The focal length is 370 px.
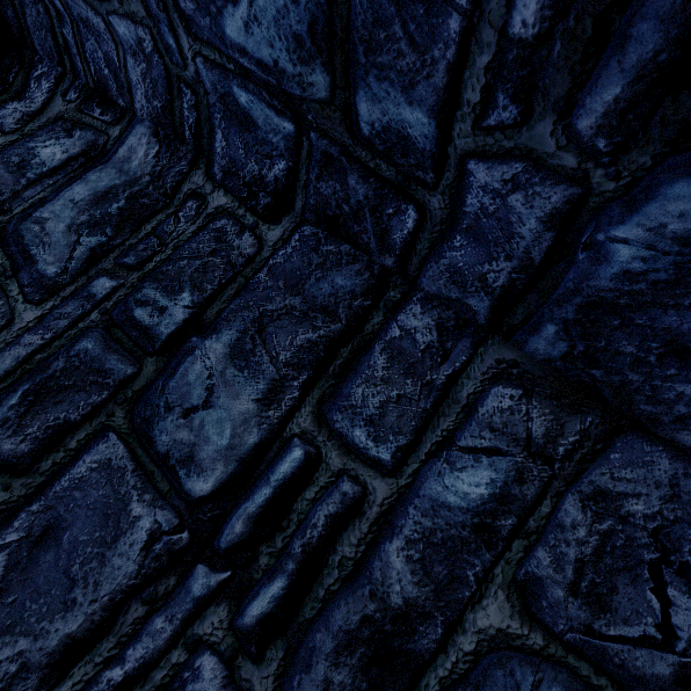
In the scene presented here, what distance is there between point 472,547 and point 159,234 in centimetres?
194

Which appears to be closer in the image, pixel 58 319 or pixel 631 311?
pixel 631 311

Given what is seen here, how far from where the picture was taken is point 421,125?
1105 millimetres

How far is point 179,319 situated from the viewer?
166 centimetres

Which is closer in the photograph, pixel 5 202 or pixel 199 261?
pixel 199 261

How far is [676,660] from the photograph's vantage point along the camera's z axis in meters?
1.13

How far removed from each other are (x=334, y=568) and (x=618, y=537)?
0.95 meters

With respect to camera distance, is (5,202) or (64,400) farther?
(5,202)

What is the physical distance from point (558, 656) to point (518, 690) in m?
0.15

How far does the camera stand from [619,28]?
0.68m

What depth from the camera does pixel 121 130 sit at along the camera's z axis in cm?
211

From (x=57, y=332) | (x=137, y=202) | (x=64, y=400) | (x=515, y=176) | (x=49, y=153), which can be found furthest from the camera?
(x=49, y=153)

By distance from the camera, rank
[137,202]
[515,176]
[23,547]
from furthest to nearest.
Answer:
[137,202], [23,547], [515,176]

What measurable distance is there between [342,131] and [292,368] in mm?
920

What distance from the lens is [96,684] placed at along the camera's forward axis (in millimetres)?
1140

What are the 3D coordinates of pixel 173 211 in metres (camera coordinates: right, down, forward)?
(-0.90, -0.70, 1.93)

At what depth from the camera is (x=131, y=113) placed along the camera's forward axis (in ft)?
6.88

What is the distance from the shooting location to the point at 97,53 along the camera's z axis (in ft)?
6.61

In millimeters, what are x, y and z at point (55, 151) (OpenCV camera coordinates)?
(-1708, -1143, 2151)

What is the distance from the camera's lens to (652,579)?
3.97 feet

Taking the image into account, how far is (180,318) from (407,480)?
1.18m

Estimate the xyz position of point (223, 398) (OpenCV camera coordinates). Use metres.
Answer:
(-0.49, 0.21, 1.50)

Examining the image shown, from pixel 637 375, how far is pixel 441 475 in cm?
73
